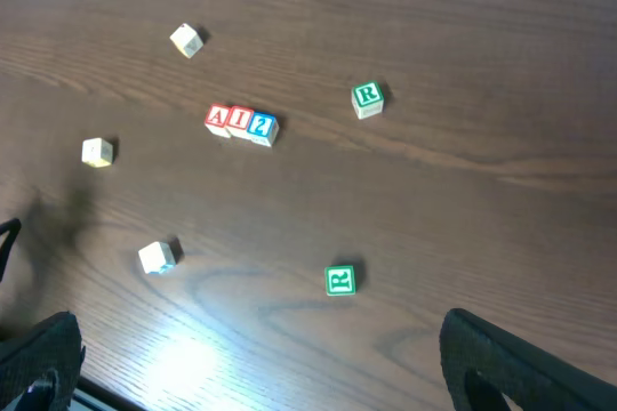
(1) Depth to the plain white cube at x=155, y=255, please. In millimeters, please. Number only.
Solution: 459
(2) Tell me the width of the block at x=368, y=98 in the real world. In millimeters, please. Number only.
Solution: 34
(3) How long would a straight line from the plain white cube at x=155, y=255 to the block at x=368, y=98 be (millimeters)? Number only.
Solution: 319
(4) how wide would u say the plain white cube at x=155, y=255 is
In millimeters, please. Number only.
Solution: 38
